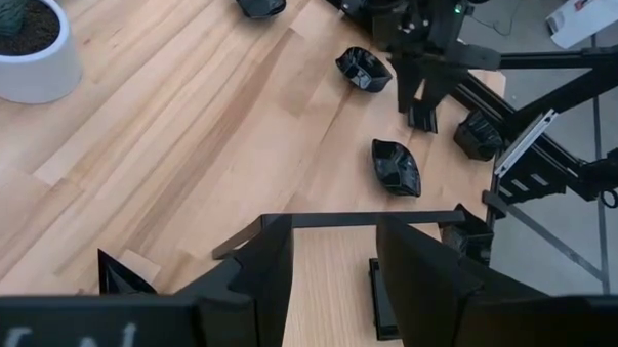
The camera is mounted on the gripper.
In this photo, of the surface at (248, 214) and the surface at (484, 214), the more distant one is the surface at (484, 214).
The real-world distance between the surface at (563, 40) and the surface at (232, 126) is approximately 388.1cm.
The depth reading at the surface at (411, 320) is 7.9cm.
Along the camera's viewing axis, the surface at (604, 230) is 231.3cm out.
